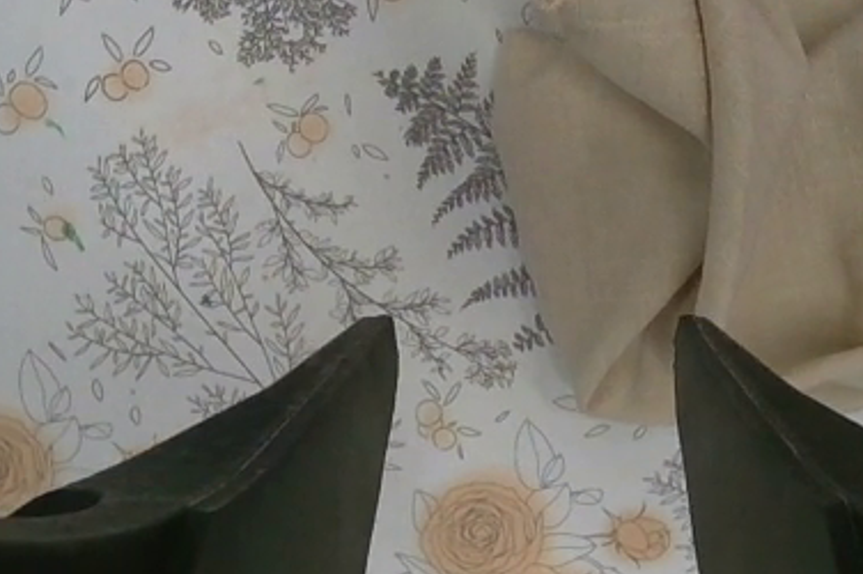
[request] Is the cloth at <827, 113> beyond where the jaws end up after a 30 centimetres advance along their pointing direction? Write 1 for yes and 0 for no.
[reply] 0
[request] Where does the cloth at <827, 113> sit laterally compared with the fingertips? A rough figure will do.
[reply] right 9 centimetres
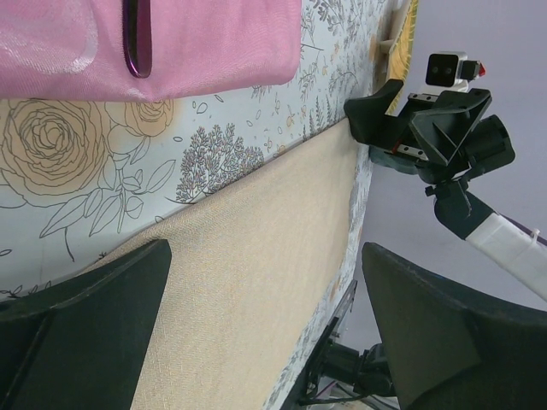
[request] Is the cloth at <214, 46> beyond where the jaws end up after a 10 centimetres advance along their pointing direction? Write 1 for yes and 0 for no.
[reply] 0
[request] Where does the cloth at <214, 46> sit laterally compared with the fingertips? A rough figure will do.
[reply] left 2 centimetres
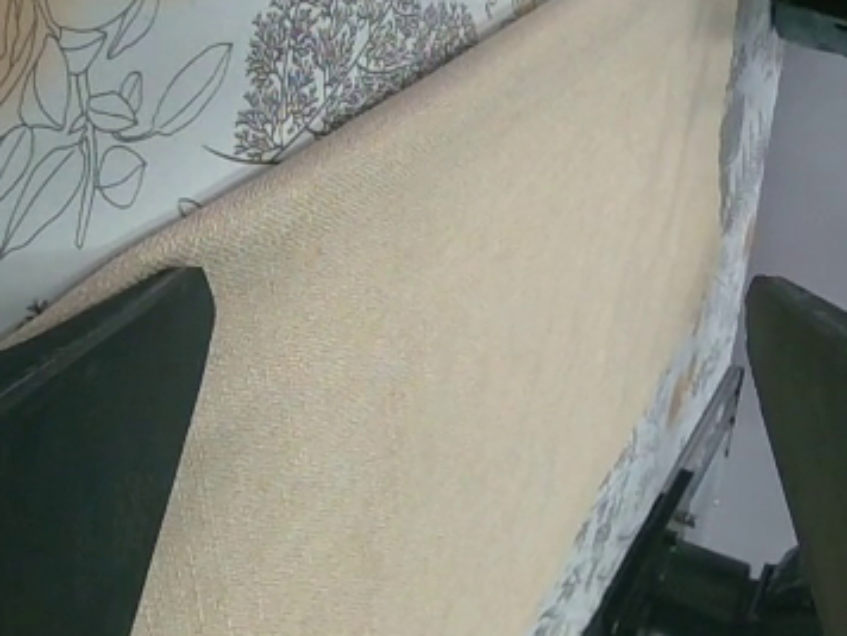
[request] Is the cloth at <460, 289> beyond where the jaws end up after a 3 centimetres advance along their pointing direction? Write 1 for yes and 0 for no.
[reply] 1
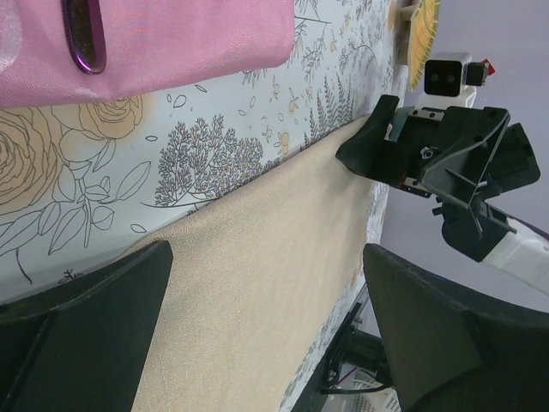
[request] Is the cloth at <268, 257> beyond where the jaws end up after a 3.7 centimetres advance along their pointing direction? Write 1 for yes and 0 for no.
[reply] 1
